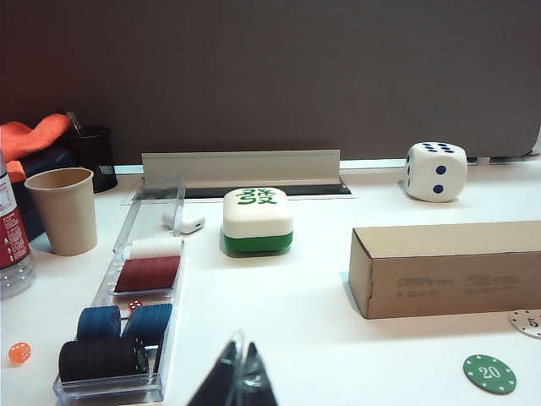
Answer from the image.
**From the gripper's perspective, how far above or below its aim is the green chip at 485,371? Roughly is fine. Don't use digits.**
down: nineteen centimetres

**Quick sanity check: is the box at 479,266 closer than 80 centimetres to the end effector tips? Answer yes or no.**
yes

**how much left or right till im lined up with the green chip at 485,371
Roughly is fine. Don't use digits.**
right: seventeen centimetres

